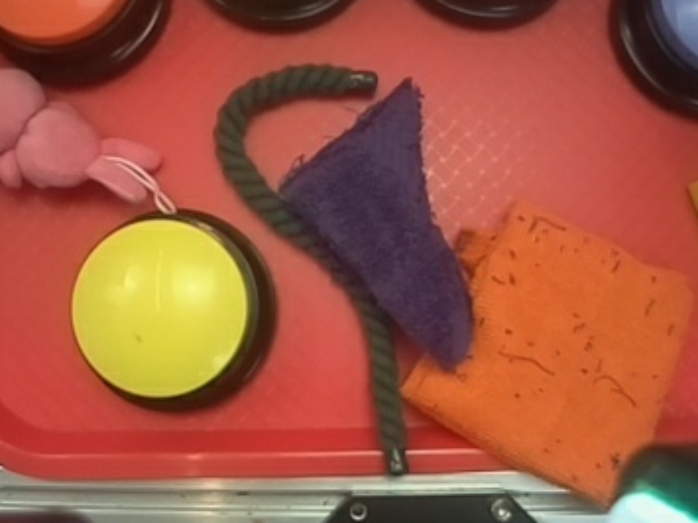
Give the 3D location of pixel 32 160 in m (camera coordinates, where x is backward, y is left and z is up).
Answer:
(-0.271, 0.131, 0.042)

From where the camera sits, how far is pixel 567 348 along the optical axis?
0.868 ft

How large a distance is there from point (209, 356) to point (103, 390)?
6.6 centimetres

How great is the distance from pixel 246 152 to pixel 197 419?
0.120 metres

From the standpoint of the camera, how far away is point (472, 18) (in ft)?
0.977

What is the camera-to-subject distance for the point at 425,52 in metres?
0.303

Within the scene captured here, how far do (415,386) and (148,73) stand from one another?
0.186m

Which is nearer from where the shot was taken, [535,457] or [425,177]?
[535,457]

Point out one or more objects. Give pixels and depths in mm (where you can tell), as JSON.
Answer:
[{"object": "green rope", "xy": [236, 166]}, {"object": "purple cloth", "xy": [390, 213], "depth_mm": 270}]

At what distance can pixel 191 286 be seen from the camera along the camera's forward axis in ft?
0.845

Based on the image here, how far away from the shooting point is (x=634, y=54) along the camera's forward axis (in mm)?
292

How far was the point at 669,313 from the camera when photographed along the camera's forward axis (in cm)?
27.6

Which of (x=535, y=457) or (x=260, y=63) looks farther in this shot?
(x=260, y=63)

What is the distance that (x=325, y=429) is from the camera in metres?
0.284

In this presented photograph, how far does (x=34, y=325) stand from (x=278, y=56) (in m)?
0.165

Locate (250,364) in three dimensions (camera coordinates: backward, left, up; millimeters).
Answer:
(-272, 41, -43)

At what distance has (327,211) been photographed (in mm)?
270
